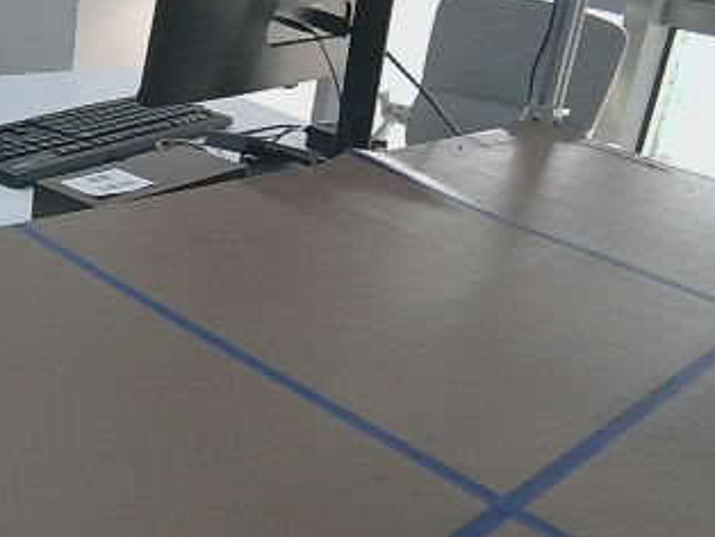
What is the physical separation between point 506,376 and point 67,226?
325 millimetres

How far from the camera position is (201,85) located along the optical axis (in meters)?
1.00

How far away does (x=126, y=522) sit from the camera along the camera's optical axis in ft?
1.49

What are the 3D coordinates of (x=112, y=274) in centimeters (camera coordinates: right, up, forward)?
(-16.1, -0.4, 68.5)

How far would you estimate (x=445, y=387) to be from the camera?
633mm

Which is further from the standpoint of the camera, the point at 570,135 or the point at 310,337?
the point at 570,135

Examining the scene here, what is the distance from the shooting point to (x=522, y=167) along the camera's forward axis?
3.672 ft

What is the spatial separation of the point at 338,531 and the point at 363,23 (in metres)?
0.74

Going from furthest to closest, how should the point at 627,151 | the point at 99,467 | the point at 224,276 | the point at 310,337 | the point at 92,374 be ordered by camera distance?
the point at 627,151 > the point at 224,276 > the point at 310,337 > the point at 92,374 > the point at 99,467

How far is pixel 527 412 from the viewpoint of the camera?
2.056ft

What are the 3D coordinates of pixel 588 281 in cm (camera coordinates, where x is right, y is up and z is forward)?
(17.8, -0.9, 85.2)

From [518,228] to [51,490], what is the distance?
1.848ft

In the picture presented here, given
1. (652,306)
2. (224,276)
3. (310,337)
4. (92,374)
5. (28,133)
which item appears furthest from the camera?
(28,133)

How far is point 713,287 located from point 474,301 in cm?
23.4

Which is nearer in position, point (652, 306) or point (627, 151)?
point (652, 306)

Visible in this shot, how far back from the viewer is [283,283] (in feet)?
2.40

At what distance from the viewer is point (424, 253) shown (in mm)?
836

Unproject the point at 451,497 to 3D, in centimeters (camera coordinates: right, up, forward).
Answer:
(4.5, -11.1, 52.8)

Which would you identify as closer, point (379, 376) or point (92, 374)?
point (92, 374)

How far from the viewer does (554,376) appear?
67.9 cm

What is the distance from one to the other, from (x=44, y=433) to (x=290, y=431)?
12.7 centimetres

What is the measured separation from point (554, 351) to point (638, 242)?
283 mm

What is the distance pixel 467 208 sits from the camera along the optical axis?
0.96 m
